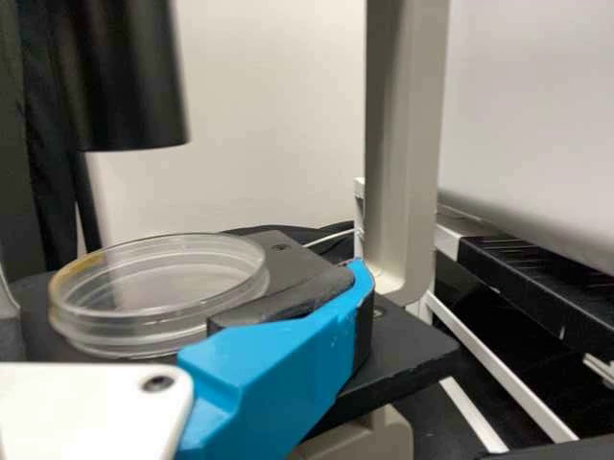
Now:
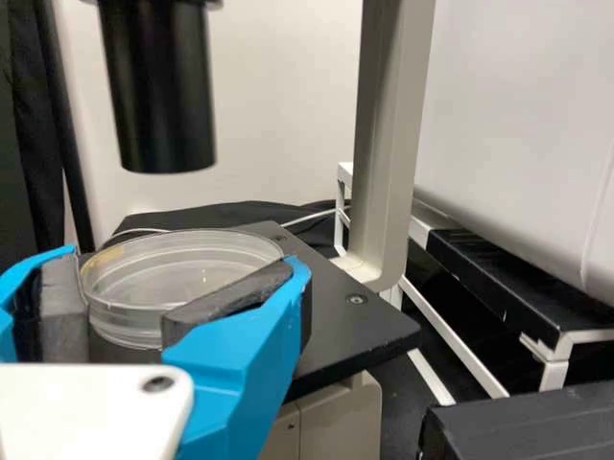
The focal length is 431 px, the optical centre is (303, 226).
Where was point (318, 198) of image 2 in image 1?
[337, 220]
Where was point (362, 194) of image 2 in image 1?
[376, 192]
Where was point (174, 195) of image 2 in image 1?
[188, 223]
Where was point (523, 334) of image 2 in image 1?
[588, 356]
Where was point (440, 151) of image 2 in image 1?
[467, 146]
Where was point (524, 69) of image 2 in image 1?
[563, 34]
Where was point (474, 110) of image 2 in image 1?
[504, 93]
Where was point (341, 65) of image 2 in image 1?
[354, 83]
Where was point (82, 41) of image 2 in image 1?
hidden
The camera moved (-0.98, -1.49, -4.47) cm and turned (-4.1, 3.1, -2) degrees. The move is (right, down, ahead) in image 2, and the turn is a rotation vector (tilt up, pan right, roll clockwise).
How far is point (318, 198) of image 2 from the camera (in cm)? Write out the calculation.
In image 1: (337, 220)
Lens distortion: small
Without the rotation = (337, 220) rotated by (4.1, -3.1, 2) degrees = (314, 190)
Shift in y = 190 - 198 = -8 px, too small to triangulate
Estimated depth ≈ 101.8 cm
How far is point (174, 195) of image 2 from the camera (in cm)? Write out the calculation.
In image 1: (188, 223)
Lens distortion: small
Without the rotation = (188, 223) rotated by (4.1, -3.1, 2) degrees = (163, 187)
Shift in x = 163 - 174 = -11 px
Pixels from centre = 163 - 303 = -140 px
Depth = (focal length * move right - pixels from centre * move ahead) / shift = (431 * (-0.98) - (-140) * (-4.47)) / (-11) = (-422.38 - 625.8) / (-11) = -1048.18 / (-11) = 95.3 cm
